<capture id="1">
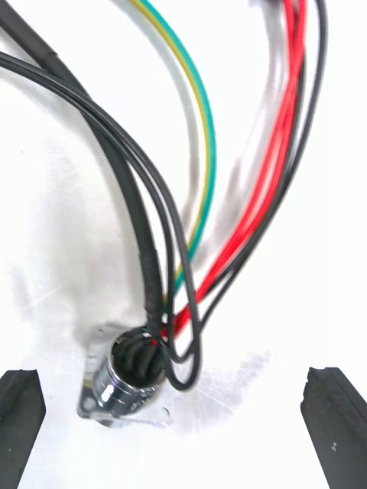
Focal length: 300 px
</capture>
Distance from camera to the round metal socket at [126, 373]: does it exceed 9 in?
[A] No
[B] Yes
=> [A] No
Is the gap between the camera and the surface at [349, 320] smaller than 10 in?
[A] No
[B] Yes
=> [B] Yes
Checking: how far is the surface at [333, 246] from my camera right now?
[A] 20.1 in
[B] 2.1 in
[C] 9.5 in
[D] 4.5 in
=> [D] 4.5 in
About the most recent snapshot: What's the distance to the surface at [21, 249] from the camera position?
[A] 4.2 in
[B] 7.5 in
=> [A] 4.2 in
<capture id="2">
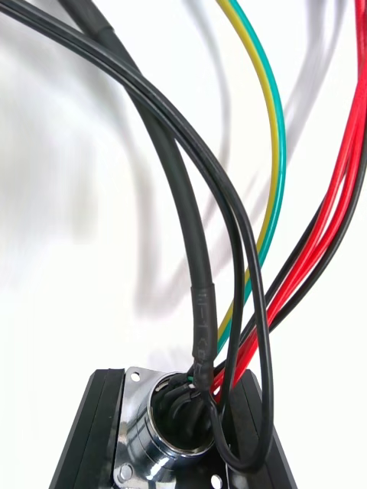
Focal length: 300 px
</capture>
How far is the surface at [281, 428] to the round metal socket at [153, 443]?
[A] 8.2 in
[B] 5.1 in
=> [B] 5.1 in
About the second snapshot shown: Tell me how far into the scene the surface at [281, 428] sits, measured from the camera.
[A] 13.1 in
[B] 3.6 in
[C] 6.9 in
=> [C] 6.9 in
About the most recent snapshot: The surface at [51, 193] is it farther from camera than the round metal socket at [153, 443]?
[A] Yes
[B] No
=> [A] Yes
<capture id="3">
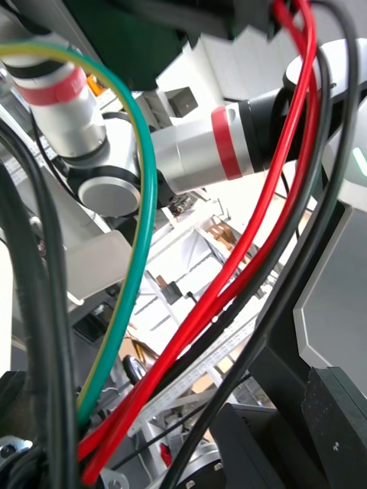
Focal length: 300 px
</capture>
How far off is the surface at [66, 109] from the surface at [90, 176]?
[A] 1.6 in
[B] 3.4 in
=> [B] 3.4 in
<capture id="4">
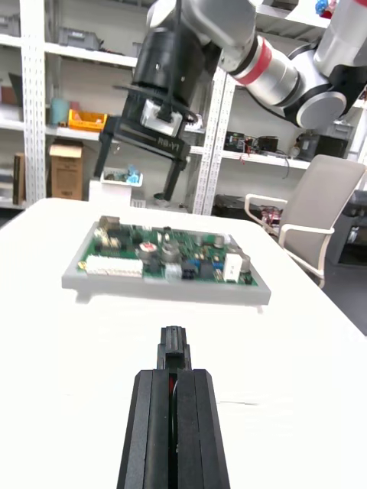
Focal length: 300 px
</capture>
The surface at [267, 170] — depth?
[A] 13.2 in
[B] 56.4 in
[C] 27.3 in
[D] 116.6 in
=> [D] 116.6 in
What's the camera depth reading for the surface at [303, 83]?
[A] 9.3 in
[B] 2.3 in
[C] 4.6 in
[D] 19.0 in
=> [D] 19.0 in
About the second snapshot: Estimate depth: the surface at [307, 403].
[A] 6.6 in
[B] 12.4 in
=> [A] 6.6 in
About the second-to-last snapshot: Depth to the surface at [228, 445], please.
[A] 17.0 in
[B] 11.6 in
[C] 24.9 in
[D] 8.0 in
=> [D] 8.0 in
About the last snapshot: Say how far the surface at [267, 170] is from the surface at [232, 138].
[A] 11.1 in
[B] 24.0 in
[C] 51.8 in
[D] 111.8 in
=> [B] 24.0 in
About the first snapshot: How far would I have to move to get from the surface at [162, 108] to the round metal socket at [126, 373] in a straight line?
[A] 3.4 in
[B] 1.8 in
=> [A] 3.4 in
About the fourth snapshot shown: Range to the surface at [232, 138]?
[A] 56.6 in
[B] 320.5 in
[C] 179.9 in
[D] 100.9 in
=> [D] 100.9 in
